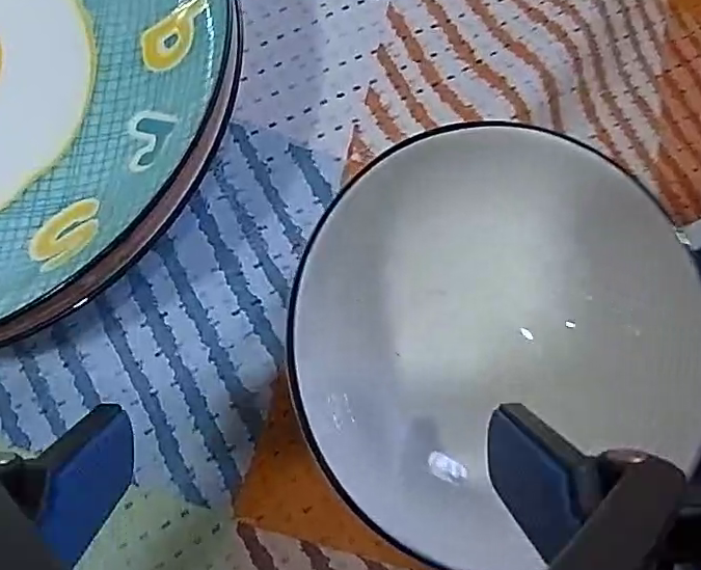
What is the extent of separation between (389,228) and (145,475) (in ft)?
0.357

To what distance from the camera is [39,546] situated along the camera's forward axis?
7.7cm

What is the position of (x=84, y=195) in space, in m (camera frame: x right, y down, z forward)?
(-0.075, -0.025, 0.209)

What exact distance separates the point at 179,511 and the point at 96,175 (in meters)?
0.102

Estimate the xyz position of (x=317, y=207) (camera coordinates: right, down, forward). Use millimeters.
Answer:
(-11, -26, 255)

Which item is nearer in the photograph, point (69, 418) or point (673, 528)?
point (673, 528)

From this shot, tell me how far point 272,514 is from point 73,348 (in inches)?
3.13

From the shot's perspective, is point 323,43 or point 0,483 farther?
point 323,43

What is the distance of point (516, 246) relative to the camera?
0.186 meters

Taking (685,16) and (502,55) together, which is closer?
(502,55)

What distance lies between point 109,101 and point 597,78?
18.4 cm

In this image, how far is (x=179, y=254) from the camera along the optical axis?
0.798 feet

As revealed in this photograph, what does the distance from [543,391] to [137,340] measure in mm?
123

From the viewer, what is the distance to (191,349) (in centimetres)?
23.6

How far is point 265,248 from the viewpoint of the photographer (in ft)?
0.816

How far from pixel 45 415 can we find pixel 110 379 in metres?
0.024

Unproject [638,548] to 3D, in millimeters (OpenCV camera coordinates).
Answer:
(32, 29, 78)

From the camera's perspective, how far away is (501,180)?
185 mm

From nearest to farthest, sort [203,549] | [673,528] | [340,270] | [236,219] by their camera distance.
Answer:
[673,528]
[340,270]
[203,549]
[236,219]

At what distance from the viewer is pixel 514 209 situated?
185 millimetres

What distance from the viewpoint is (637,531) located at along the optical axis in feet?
0.268

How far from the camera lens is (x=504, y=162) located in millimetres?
184

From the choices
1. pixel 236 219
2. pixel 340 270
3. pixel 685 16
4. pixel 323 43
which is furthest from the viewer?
pixel 685 16
